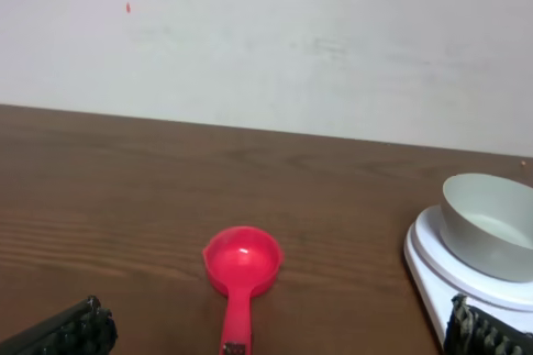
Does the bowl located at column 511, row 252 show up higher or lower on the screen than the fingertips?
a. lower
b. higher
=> b. higher
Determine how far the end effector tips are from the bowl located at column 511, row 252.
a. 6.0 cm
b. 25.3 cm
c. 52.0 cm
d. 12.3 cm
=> b. 25.3 cm
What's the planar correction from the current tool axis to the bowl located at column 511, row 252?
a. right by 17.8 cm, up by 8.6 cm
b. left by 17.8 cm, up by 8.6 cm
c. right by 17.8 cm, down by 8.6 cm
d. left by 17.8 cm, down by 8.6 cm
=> c. right by 17.8 cm, down by 8.6 cm
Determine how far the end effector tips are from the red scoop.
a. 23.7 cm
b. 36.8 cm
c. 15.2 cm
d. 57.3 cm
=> a. 23.7 cm
